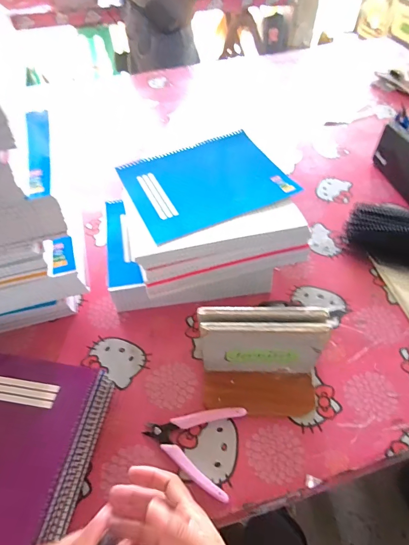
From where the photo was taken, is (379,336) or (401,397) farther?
(379,336)

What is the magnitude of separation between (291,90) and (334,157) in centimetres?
38.3

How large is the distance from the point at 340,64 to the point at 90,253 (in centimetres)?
113.1

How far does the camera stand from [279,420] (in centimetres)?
42.8

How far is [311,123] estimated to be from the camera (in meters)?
0.906

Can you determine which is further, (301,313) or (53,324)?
(53,324)

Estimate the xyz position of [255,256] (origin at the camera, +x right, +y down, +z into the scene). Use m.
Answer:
(0.076, -0.024, 0.496)

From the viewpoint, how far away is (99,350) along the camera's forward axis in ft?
1.624

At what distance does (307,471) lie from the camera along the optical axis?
15.47 inches

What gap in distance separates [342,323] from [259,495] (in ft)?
0.868

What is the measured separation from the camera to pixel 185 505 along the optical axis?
29.9cm

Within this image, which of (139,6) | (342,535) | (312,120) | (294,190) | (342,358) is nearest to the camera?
(342,358)

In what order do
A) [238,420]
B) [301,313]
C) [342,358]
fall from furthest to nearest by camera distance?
[342,358], [238,420], [301,313]

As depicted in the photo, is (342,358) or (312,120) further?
(312,120)

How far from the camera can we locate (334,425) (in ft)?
1.394

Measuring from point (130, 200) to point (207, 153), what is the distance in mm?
171

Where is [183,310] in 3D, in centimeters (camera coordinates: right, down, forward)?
(-3.3, 6.0, 52.0)

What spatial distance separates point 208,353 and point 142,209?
237mm

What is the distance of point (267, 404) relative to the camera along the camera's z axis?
1.436 ft

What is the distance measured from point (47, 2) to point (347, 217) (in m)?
2.060

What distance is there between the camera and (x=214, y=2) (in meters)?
1.826

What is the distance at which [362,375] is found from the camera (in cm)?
46.2

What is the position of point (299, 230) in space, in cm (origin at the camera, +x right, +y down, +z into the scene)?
(13.7, -6.1, 48.5)
